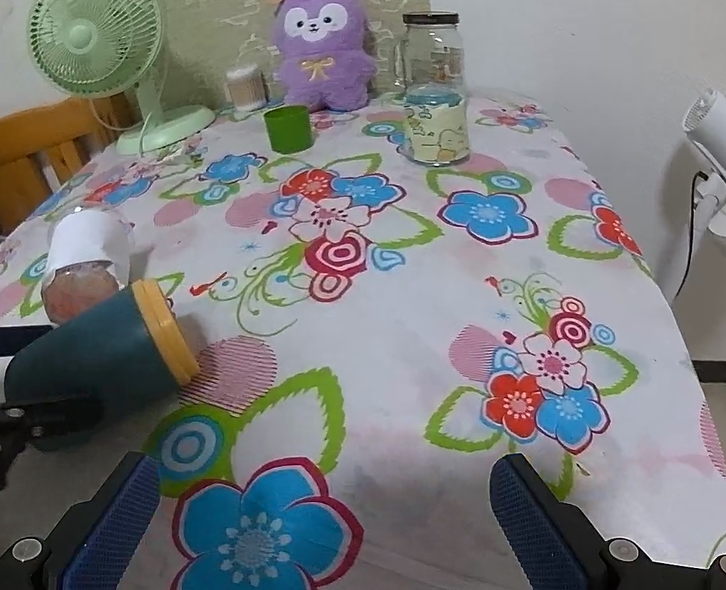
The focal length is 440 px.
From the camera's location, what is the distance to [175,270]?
0.32 metres

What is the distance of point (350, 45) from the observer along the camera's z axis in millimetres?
539

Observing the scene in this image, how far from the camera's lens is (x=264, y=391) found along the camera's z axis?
0.725 feet

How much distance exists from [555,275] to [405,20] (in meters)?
0.40

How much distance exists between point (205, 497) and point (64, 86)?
2.034ft

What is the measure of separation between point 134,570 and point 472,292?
241 mm

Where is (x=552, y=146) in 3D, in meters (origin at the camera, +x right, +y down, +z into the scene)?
(0.219, -0.174, 0.449)

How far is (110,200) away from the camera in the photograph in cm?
44.9

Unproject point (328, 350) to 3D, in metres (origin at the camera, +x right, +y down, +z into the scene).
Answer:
(-0.019, 0.031, 0.240)

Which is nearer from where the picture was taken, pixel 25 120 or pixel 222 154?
pixel 222 154

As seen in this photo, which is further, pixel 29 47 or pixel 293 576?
pixel 29 47

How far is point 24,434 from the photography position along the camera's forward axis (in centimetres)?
13.6

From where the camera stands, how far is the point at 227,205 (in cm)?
38.8

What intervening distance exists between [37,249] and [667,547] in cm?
59.0

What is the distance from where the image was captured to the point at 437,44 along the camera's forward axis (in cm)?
47.4

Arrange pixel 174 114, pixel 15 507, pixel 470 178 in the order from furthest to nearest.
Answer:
pixel 174 114, pixel 470 178, pixel 15 507

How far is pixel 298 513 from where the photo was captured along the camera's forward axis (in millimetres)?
168

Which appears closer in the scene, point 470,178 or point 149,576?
point 149,576

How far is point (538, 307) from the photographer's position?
0.823 feet

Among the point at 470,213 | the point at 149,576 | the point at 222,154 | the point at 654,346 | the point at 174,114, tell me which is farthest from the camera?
the point at 174,114

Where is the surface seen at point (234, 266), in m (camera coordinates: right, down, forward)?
(-0.094, -0.022, 0.311)

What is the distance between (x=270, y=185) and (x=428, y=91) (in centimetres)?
18.0

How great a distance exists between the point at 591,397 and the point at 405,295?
0.417 ft
